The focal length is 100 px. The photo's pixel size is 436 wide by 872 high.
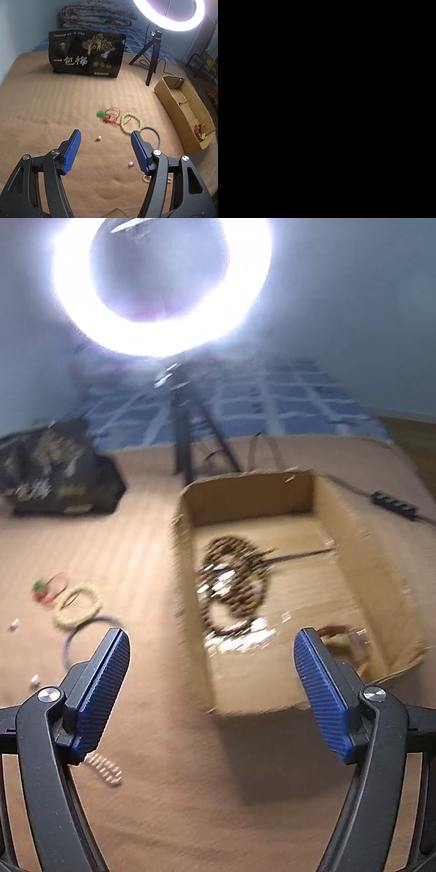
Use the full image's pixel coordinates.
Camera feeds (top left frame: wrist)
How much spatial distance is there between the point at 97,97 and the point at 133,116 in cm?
10.9

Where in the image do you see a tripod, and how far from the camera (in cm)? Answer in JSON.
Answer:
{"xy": [153, 55], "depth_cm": 29.9}

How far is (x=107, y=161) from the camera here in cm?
19.3

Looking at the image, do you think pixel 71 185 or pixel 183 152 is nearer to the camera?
pixel 71 185

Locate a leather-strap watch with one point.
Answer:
[200, 131]

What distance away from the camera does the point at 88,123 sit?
0.767 ft

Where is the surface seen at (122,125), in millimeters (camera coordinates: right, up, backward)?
(32, -38, -242)

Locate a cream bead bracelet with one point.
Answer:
(131, 124)

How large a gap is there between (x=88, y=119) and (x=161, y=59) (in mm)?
569

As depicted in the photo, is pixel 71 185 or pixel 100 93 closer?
pixel 71 185

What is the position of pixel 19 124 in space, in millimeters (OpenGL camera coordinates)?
(-229, -41, -191)

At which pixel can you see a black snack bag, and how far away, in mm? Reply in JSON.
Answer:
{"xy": [86, 55], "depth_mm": 276}

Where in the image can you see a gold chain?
(146,179)

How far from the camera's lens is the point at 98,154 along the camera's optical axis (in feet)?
0.653

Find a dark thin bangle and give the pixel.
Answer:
(152, 136)

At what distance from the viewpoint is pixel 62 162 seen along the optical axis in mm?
66

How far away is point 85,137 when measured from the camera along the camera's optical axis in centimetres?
21.4

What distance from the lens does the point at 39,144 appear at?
18.1cm

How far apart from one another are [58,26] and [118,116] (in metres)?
1.060

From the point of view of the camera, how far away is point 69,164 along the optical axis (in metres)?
0.071

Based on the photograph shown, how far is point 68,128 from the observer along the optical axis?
217mm

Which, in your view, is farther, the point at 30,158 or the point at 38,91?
the point at 38,91

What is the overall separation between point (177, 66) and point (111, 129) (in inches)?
24.86
